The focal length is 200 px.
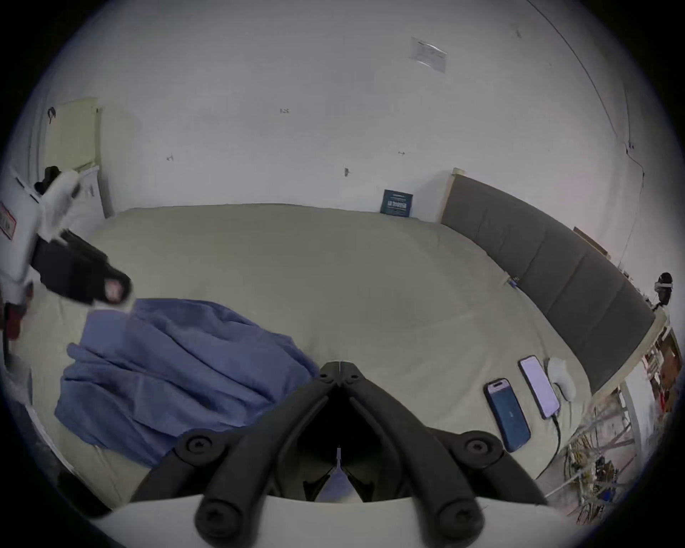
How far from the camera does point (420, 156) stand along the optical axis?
0.940 metres

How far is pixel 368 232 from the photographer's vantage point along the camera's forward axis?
30.42 inches

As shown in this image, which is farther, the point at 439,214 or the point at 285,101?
the point at 439,214

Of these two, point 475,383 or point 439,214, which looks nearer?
point 475,383

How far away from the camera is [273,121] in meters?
0.751

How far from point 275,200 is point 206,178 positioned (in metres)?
0.414

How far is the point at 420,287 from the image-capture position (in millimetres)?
511

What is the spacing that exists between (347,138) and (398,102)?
33.8 centimetres

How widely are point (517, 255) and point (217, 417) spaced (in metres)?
0.924

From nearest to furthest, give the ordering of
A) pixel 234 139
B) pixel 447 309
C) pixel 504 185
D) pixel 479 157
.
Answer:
pixel 447 309 < pixel 234 139 < pixel 479 157 < pixel 504 185

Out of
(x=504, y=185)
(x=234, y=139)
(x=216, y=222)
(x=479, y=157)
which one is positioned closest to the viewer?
(x=216, y=222)

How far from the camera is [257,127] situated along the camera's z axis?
0.752 meters

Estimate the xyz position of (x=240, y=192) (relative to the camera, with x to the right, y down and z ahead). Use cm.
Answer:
(-53.2, -43.0, 92.1)

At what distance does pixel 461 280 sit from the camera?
0.556m

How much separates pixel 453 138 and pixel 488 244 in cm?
66.9

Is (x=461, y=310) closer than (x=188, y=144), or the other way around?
(x=461, y=310)

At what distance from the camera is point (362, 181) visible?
0.996 meters

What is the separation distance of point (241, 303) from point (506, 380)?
0.572 meters

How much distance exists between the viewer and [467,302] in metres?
0.479

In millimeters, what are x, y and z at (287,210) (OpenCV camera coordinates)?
(-252, -292, 875)

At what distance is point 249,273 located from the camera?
0.456m

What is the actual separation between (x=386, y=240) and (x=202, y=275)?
1.995 ft

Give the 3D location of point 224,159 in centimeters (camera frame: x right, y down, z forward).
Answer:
(-59.8, -58.2, 80.6)
